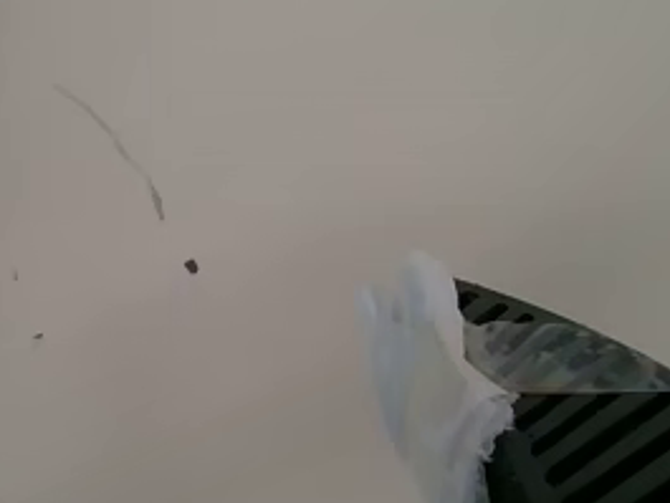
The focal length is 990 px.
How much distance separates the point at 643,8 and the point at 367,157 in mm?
101

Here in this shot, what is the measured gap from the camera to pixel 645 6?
343mm

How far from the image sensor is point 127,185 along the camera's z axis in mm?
357

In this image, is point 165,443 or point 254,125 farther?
point 254,125

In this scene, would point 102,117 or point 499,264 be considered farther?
point 102,117

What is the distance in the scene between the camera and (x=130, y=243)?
340mm

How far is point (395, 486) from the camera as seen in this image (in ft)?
0.864

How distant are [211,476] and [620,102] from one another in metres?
0.170

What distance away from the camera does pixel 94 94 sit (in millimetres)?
393

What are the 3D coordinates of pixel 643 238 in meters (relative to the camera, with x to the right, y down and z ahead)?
(0.085, -0.003, 0.290)

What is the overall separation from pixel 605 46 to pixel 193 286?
0.154 m

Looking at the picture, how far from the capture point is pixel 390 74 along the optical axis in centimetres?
35.5

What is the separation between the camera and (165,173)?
1.168 ft

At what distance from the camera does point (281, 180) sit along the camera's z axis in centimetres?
33.9

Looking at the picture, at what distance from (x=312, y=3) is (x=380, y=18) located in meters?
0.031

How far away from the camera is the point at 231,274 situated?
12.60 inches

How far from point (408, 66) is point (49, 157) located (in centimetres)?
14.1

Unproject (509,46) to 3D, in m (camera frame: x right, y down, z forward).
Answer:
(0.057, -0.069, 0.348)

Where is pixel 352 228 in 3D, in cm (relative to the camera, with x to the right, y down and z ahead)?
(0.5, -0.7, 31.8)

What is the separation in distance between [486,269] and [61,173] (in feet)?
0.558
